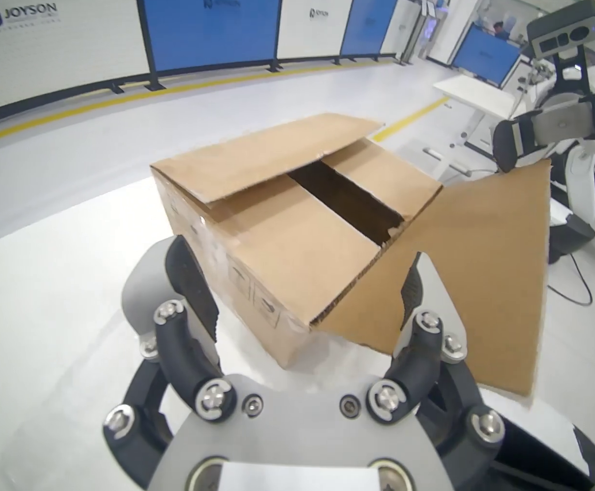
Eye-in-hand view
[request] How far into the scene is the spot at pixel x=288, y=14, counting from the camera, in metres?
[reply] Roughly 2.412 m.
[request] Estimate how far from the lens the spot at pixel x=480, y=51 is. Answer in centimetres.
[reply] I'd estimate 400.8 cm.
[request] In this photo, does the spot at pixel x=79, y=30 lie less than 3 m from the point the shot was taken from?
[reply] yep
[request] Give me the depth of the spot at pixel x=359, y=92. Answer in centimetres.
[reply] About 281.9 cm from the camera.
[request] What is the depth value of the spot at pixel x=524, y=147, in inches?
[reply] It's about 10.1 in away.
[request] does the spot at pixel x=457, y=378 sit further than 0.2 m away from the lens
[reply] nope
